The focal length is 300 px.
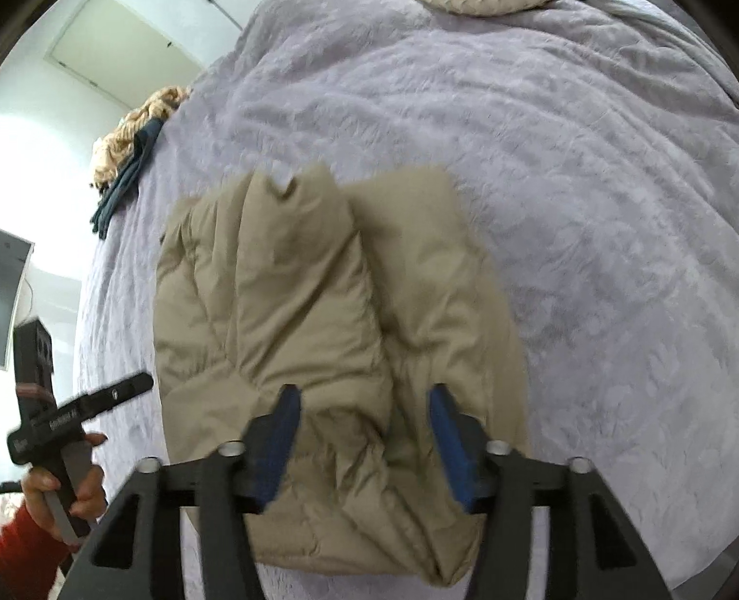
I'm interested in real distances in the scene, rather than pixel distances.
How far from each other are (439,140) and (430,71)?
177mm

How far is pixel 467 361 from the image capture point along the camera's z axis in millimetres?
125

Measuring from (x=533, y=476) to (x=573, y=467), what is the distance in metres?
0.013

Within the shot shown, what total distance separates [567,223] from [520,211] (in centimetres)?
4.2

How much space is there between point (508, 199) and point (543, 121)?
0.124 m

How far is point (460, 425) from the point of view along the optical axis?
0.082m

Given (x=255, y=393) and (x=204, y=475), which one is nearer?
(x=204, y=475)

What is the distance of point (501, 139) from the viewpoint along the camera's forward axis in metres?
0.247

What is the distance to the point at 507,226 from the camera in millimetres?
220

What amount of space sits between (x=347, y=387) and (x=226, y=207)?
13.3 centimetres

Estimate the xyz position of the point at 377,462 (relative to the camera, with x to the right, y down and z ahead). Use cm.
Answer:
(0.4, 7.0, 11.5)

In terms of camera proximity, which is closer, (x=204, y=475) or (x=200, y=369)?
(x=204, y=475)

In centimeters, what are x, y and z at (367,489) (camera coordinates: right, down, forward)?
(0.0, 8.1, 10.9)

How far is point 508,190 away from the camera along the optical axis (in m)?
0.228

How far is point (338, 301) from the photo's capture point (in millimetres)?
149

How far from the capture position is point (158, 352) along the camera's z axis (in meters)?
0.179

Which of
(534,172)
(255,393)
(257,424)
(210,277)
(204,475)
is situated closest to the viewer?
(204,475)

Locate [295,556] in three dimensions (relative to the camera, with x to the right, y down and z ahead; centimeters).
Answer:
(-3.5, 12.2, 9.9)

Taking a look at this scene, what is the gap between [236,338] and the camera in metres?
0.153

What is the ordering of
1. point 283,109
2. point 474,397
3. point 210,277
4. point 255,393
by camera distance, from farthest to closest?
1. point 283,109
2. point 210,277
3. point 255,393
4. point 474,397

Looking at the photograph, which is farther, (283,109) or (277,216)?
(283,109)

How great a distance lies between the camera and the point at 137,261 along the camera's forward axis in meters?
0.500

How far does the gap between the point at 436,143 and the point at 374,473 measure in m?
0.296
